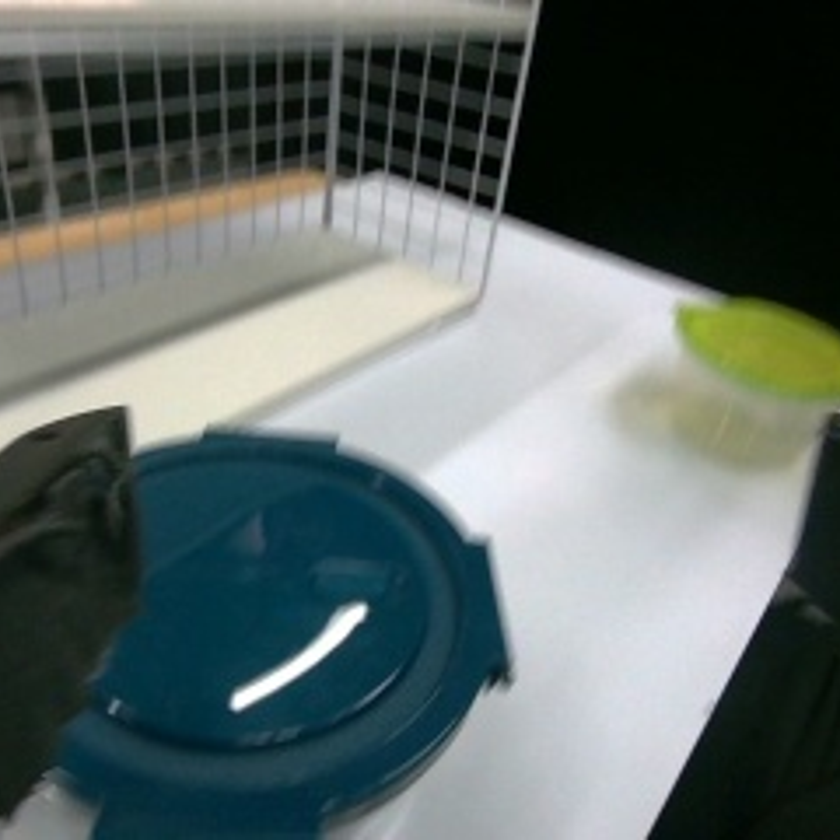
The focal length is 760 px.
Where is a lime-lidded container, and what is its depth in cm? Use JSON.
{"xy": [771, 369], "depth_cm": 41.0}
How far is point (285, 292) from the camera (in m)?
0.510
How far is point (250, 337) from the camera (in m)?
0.455
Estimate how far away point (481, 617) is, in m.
0.223
